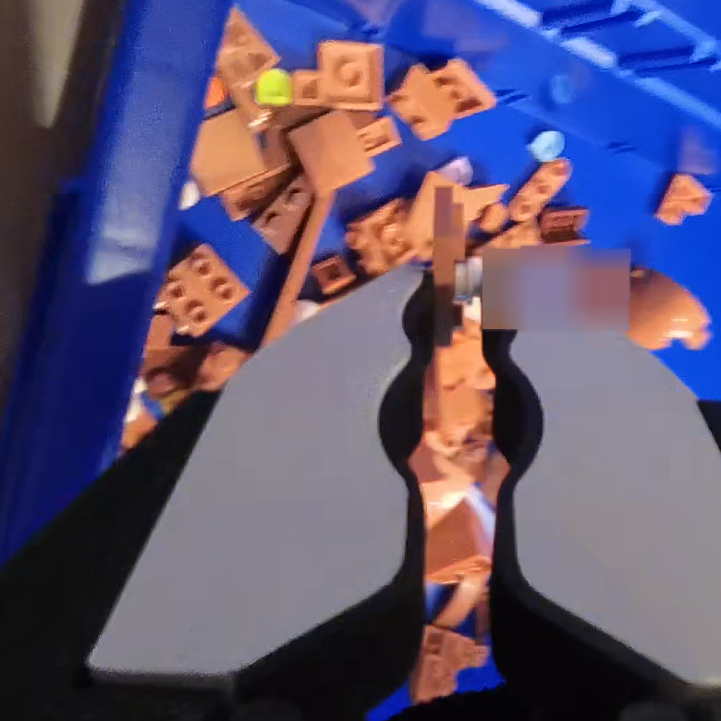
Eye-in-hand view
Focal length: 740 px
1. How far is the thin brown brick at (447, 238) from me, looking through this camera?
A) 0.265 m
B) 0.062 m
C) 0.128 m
C) 0.128 m
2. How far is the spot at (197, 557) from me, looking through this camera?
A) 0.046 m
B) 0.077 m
B) 0.077 m
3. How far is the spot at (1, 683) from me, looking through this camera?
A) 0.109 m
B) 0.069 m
B) 0.069 m
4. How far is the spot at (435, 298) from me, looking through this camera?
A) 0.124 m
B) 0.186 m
A) 0.124 m
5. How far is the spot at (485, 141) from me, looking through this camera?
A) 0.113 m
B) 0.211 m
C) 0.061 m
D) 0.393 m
B) 0.211 m
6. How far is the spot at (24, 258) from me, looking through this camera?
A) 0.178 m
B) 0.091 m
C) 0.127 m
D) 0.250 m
A) 0.178 m
